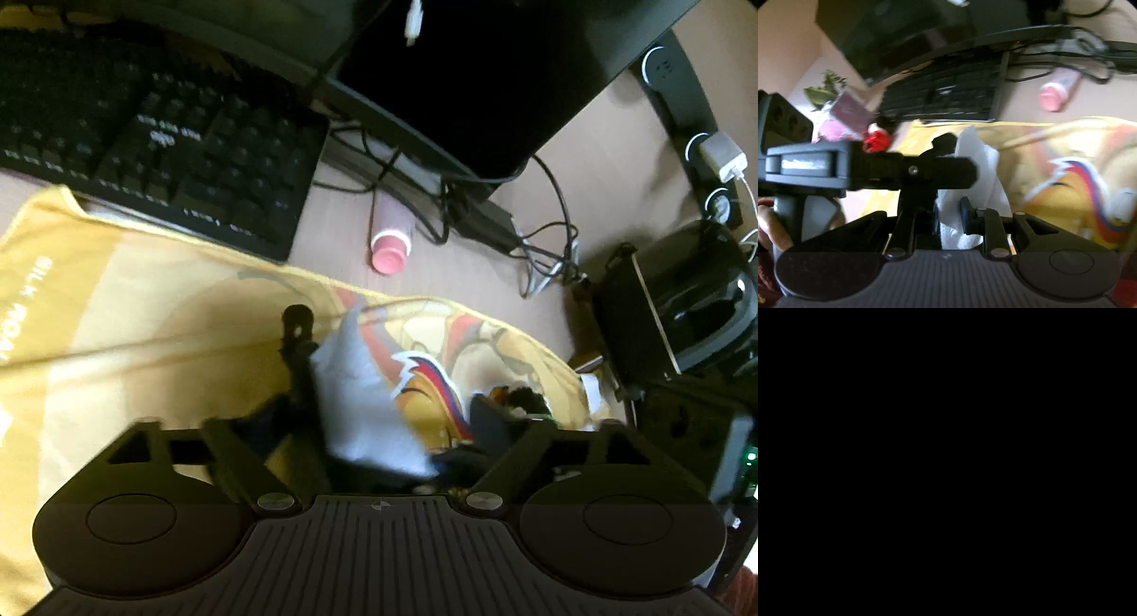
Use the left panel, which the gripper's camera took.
which farther the pink cap at column 389, row 246 vs the black keyboard at column 166, row 156: The pink cap
sensor-to-point column 634, row 99 distance: 0.306 metres
the yellow printed mat at column 142, row 309-to-dark monitor at column 474, row 81 depth gap: 0.028 metres
point column 480, row 499 depth: 0.060 metres
lens-to-point column 565, row 34 distance: 0.160 metres
distant one of point column 176, row 237, point column 245, row 474: Point column 176, row 237
point column 522, row 469 distance from lens: 0.071 metres
measured distance the pink cap at column 389, row 246 to the dark monitor at column 474, row 81: 0.142 metres
